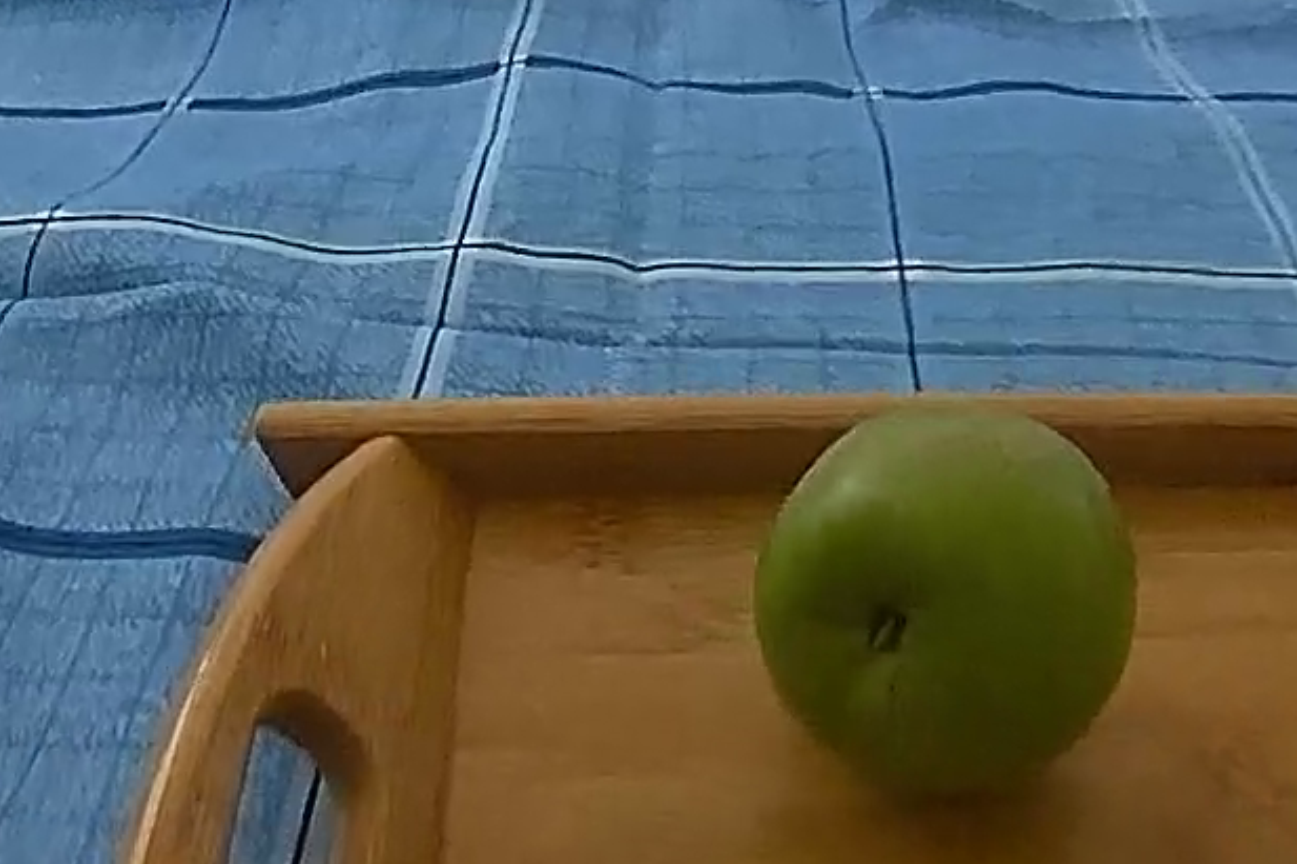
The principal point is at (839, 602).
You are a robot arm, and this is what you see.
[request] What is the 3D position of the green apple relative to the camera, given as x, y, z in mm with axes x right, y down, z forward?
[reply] (18, 10, 220)
